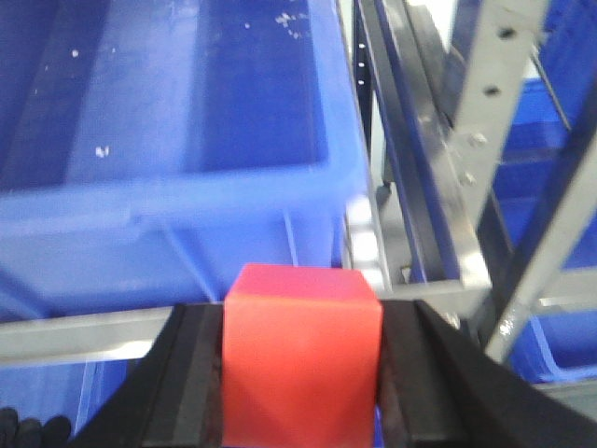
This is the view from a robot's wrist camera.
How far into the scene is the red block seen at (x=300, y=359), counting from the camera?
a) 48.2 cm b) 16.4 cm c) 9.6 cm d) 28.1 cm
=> c
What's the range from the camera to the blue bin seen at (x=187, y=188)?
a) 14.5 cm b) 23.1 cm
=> b
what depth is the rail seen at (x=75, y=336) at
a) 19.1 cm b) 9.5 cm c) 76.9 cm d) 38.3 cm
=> d
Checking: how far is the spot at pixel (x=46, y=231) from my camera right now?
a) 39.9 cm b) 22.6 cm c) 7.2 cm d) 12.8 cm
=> b
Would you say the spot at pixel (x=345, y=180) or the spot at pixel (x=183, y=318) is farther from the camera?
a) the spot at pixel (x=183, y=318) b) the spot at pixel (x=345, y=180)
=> b
